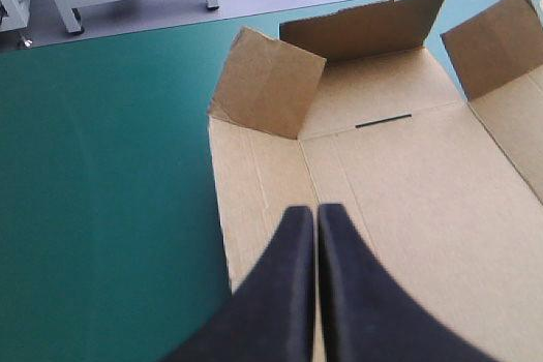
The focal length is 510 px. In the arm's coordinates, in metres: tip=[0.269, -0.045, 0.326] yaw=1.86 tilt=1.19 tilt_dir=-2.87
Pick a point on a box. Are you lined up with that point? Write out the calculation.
Box: pixel (341, 111)
Spot straight below the gripper: below the image
Offset right in the image ≈ 0.045 m
Offset up in the image ≈ 0.319 m
Image right, in the arm's axes = (cos(yaw), sin(yaw)) = (cos(1.86), sin(1.86)) = (-0.285, 0.958)
Image up, in the arm's axes = (-sin(yaw), cos(yaw)) = (-0.958, -0.285)
Move = offset right · image right + offset up · image up = 0.045 · (-0.285, 0.958) + 0.319 · (-0.958, -0.285) = (-0.318, -0.048) m
Target = tip + move = (0.269, -0.045) + (-0.318, -0.048) = (-0.049, -0.093) m
Distance to move = √((-0.318)² + (-0.048)²) = 0.322 m
Lined up (within 0.02 m)? 0.322 ≥ 0.02, so no
